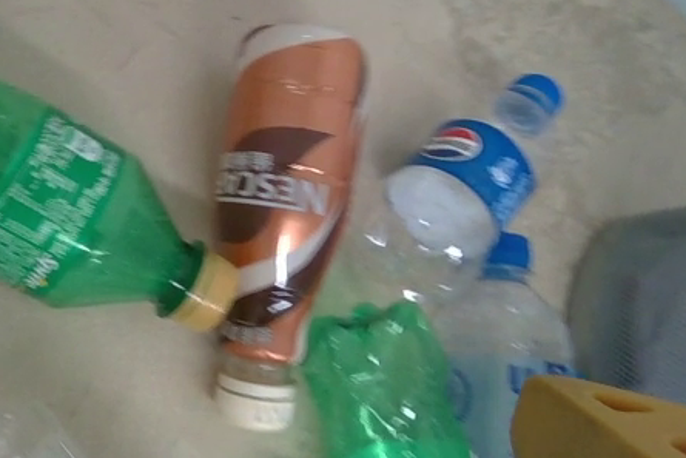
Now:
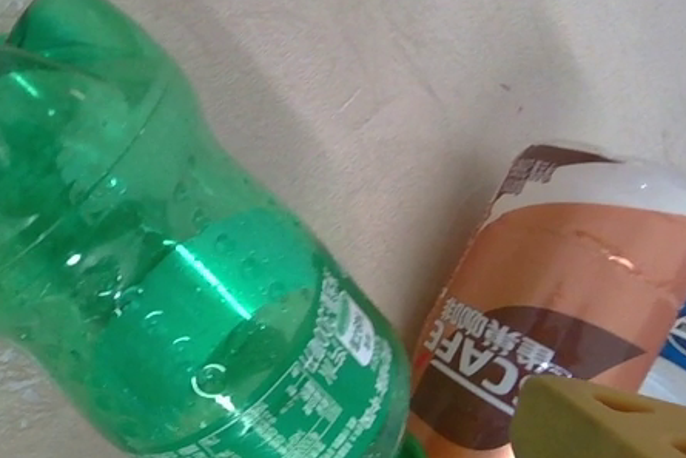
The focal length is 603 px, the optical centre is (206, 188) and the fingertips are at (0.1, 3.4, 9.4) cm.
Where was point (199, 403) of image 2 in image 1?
out of view
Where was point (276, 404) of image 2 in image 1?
[25, 182]
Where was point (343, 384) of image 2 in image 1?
[74, 170]
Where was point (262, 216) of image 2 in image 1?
out of view
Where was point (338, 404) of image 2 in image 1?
[73, 181]
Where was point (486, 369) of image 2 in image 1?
[238, 183]
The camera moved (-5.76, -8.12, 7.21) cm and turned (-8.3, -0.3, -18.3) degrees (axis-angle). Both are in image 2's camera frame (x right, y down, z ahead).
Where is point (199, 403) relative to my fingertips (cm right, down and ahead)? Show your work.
Match in image 1: out of view, so can't triangulate
Depth by eye ≈ 10.2 cm
Right of the camera = (x - centre x) × depth / focal length = (199 - 206) × 10.2 / 603 = -0.1 cm
Down from the camera = (y - centre y) × depth / focal length = (403 - 188) × 10.2 / 603 = 3.6 cm
From the fingertips = (right, down, depth) - fingertips = (-0.1, 3.6, 10.2) - (0.1, 3.4, 9.4) = (-0.2, 0.2, 0.8) cm
Between the fingers? maybe
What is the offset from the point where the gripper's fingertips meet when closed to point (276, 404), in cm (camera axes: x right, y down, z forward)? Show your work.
Match in image 1: (25, 182)
Lens distortion: small
With the camera's turn undone = (25, 182) rotated by (8.3, 0.3, 18.3) degrees = (50, 38)
Disparity in y = 38 - 404 = -366 px
Pixels from centre = 38 - 188 = -150 px
Depth = (focal length × move down - pixels from centre × move ahead) / disparity = (603 × (-8.12) - (-150) × 7.21) / (-366) = (-4896.36 - (-1081.5)) / (-366) = -3814.86 / (-366) = 10.4 cm
Right of the camera = (x - centre x) × depth / focal length = (276 - 206) × 10.4 / 603 = 1.2 cm
Down from the camera = (y - centre y) × depth / focal length = (404 - 188) × 10.4 / 603 = 3.7 cm
From the fingertips = (right, down, depth) - fingertips = (1.2, 3.7, 10.4) - (0.1, 3.4, 9.4) = (1.1, 0.3, 1.0) cm
Between the fingers? maybe
